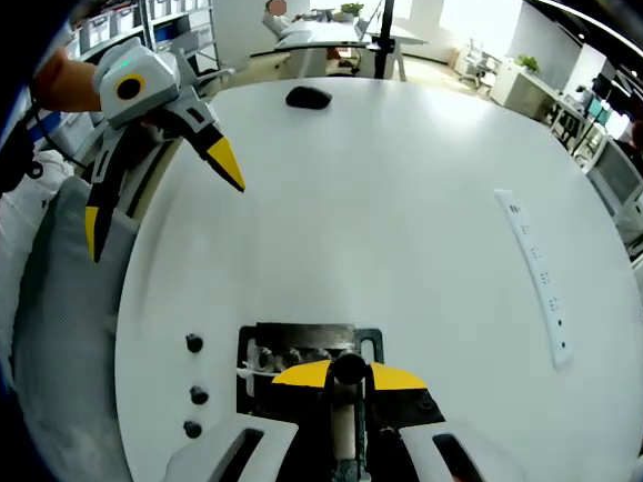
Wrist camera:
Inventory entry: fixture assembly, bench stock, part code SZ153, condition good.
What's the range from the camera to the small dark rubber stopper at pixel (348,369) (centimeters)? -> roughly 11.3 cm
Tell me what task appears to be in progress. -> Small dark parts seem to be getting picked up and placed at a dark metal fixture on the table.
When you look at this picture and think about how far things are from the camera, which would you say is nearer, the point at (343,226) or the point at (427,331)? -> the point at (427,331)
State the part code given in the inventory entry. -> The part code is SZ153.
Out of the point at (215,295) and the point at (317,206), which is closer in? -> the point at (215,295)
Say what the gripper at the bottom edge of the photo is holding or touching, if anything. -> A dark, round-topped cylindrical part
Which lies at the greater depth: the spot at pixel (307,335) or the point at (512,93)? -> the point at (512,93)
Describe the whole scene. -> A wide-angle view shows a white table with a dark metal fixture, a few small black parts, a white power strip and a black computer mouse. Two grippers with yellow-tipped fingers are visible, one at the bottom edge and one at the upper left. Behind the table is a bright office with desks, chairs, shelves and plants.
